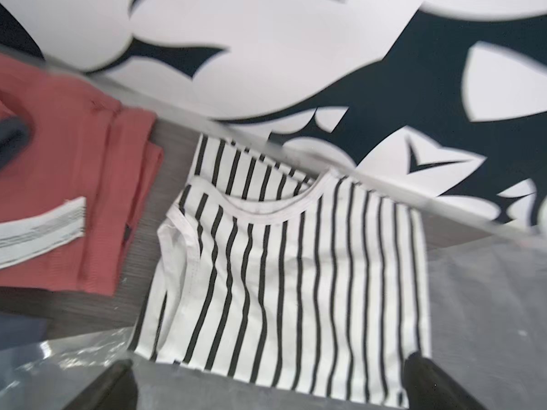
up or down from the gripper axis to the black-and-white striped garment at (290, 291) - down
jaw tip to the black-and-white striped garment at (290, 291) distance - 7.5 inches
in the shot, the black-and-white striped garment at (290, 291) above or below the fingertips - above
